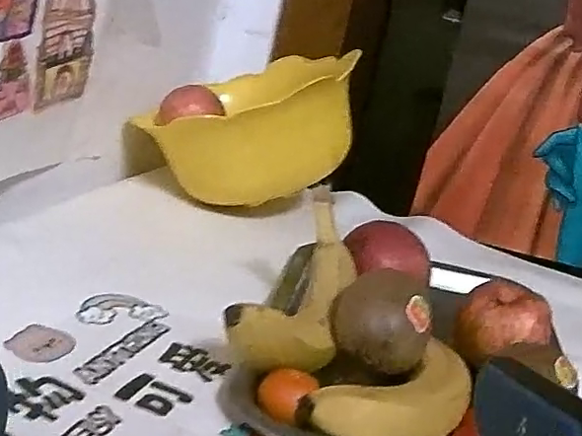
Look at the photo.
Of the tray and the yellow bowl, the more distant from the viewpoint is the yellow bowl.
The width of the brown fruit at column 380, row 313 is 5.6 cm.
By my estimate, the brown fruit at column 380, row 313 is 39.4 cm from the camera.
Going straight from the tray at column 248, row 411 to the brown fruit at column 380, row 313 covers 9.7 cm.
